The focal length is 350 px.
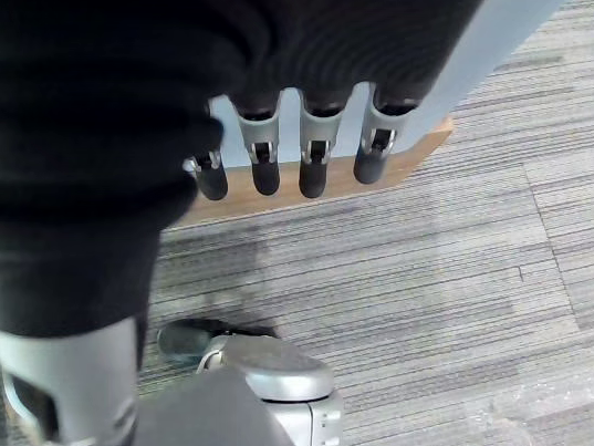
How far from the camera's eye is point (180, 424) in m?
0.16

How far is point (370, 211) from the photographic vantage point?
0.65 m

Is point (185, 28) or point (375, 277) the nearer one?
point (185, 28)

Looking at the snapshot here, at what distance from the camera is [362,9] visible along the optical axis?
2.73 inches

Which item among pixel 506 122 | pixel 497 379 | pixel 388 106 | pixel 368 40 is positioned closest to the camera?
pixel 368 40

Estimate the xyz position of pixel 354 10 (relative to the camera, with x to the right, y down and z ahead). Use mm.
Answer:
(10, -39, 69)

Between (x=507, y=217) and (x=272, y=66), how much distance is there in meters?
0.71

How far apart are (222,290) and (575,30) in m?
0.91

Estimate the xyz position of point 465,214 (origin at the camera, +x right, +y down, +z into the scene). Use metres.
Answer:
(0.301, -0.014, 0.666)

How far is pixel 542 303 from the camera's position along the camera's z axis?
63.6 cm

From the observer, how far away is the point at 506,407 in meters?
0.58

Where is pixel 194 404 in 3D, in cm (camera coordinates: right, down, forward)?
(-5.6, 9.9, 18.1)

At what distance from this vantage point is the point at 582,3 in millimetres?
839

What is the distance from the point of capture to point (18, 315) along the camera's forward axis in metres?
0.06

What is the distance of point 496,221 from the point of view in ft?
2.19

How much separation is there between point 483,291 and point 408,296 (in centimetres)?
13.1

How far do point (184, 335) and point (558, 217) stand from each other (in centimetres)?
69.2

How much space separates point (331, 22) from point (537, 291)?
718mm

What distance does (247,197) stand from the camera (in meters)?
0.53

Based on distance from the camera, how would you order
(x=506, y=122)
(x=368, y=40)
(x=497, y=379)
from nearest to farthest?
(x=368, y=40), (x=497, y=379), (x=506, y=122)

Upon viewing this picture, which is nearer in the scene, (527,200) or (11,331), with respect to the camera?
(11,331)

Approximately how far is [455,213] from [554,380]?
1.045 feet

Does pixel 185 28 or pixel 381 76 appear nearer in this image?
pixel 185 28
